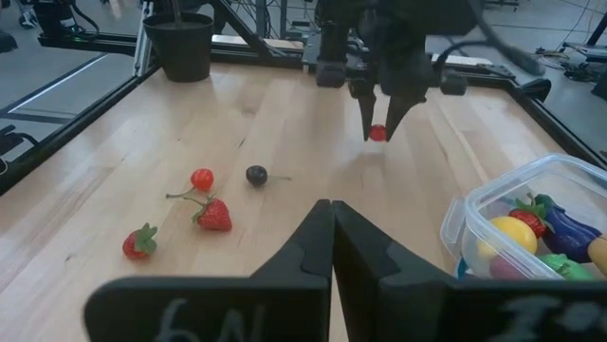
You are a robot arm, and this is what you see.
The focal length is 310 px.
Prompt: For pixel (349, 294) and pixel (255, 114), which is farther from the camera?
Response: pixel (255, 114)

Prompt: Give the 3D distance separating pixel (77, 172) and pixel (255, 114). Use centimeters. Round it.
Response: 26

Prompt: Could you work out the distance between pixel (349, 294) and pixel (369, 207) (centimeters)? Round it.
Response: 28

